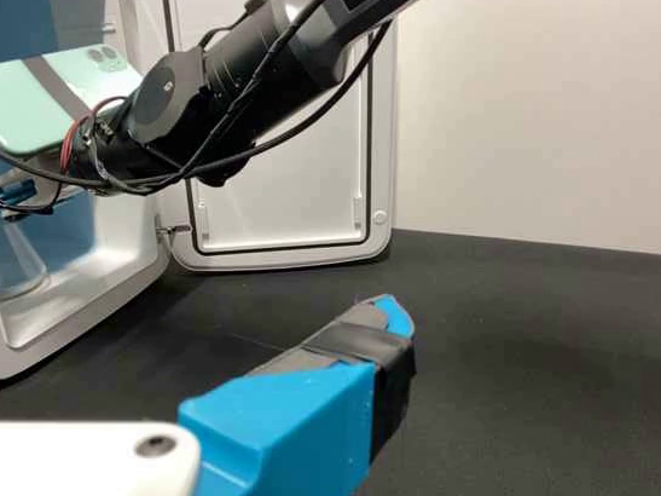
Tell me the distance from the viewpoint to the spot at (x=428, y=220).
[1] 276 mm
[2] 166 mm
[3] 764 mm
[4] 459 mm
[3] 764 mm
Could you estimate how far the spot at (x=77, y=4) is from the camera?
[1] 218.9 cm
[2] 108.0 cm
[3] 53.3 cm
[3] 53.3 cm
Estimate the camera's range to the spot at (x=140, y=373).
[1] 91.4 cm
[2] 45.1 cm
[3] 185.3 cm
[2] 45.1 cm
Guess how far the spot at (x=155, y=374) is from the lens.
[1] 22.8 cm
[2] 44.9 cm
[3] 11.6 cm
[2] 44.9 cm
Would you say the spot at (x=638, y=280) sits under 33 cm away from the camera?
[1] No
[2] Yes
[1] No
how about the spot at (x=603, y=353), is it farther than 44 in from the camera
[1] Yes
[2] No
[2] No
